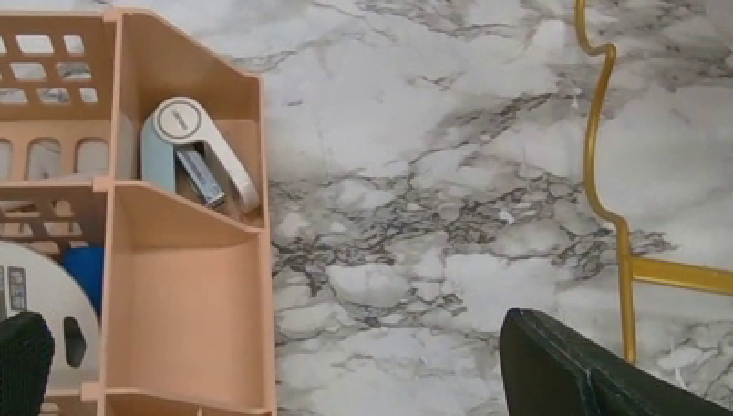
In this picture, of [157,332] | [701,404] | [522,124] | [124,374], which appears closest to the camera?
[701,404]

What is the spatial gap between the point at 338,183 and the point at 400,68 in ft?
0.271

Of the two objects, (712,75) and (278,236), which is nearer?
(278,236)

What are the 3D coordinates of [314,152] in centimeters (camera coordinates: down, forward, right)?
(-2.9, 41.7, -2.8)

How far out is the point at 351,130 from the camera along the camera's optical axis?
1.398 ft

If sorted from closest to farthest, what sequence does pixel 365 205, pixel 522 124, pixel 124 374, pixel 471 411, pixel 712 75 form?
pixel 124 374
pixel 471 411
pixel 365 205
pixel 522 124
pixel 712 75

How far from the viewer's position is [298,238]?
0.394 m

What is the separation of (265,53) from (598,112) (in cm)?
19.0

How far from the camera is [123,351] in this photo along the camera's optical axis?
1.018ft

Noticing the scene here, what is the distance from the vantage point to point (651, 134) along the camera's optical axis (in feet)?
1.493

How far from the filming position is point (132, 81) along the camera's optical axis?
35.3 centimetres

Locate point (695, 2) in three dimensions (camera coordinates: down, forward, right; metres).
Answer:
(-0.127, 0.504, 0.202)

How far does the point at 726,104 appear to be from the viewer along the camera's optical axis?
472mm

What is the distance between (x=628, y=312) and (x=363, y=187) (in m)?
0.142

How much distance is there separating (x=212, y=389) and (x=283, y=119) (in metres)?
0.157

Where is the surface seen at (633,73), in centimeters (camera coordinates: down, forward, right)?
(-7.8, 47.2, 15.4)

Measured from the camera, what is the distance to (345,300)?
38.4 cm

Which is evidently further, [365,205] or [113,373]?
[365,205]

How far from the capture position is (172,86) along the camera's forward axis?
38.3 centimetres

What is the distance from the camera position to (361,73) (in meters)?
0.443

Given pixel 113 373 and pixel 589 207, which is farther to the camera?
pixel 589 207

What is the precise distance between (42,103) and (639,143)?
319mm

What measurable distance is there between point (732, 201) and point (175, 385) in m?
0.312
